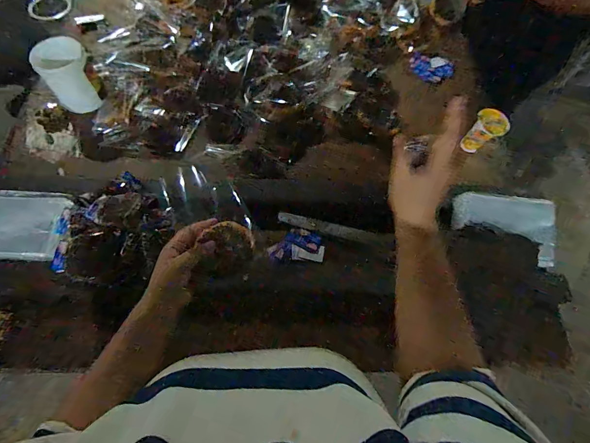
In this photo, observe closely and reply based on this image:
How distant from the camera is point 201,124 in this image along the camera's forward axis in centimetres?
84.5

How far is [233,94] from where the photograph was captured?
0.862 m

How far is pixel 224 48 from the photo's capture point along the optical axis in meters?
0.901

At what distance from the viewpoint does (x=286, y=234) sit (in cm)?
72.3

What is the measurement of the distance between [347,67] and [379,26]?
8.46 inches

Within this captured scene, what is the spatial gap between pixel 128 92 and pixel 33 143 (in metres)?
0.249

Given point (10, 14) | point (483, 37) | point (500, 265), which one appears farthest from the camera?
point (483, 37)

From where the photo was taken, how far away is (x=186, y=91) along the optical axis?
0.869 metres

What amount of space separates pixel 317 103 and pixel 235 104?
209mm

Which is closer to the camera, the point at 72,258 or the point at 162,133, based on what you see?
the point at 72,258

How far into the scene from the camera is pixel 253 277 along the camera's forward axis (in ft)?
2.247

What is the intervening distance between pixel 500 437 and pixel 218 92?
0.866 m

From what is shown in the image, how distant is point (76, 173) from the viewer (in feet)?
2.506

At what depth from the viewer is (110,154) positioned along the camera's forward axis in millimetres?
823

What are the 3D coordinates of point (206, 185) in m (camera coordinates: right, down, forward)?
(-0.207, -0.085, 0.785)

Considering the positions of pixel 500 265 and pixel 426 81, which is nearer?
pixel 500 265

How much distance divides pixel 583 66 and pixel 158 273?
3.299 ft

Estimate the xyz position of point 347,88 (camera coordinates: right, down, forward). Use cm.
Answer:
(13.4, -34.2, 86.7)

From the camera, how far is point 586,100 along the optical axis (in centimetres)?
78.3

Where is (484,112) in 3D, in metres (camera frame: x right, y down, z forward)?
(0.443, -0.255, 0.786)

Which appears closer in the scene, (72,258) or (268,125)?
(72,258)

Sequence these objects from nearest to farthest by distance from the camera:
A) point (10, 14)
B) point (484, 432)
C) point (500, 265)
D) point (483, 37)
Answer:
point (484, 432)
point (500, 265)
point (10, 14)
point (483, 37)

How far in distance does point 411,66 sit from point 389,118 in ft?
0.916
